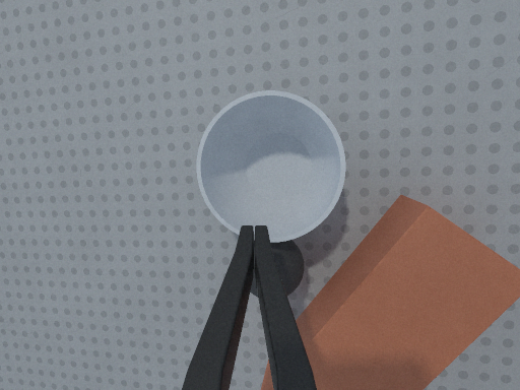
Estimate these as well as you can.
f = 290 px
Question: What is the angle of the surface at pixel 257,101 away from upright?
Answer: 7°

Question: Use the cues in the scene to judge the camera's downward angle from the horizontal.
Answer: 77°

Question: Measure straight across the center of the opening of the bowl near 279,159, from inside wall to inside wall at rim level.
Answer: 8 cm

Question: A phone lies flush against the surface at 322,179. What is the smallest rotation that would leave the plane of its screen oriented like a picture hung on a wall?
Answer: 31°

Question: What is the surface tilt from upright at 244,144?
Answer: 37°

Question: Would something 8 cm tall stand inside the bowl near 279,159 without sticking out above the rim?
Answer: No

